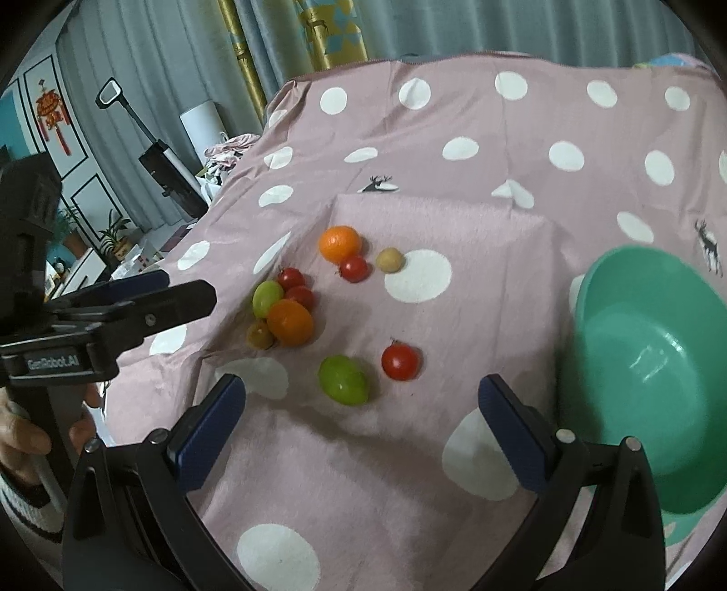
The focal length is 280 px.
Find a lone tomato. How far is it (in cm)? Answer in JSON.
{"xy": [400, 362], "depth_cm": 19.9}
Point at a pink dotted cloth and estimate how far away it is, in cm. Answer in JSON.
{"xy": [454, 150], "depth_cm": 43.9}
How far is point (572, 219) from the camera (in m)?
0.278
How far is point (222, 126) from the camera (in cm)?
95.9
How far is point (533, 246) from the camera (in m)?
0.238
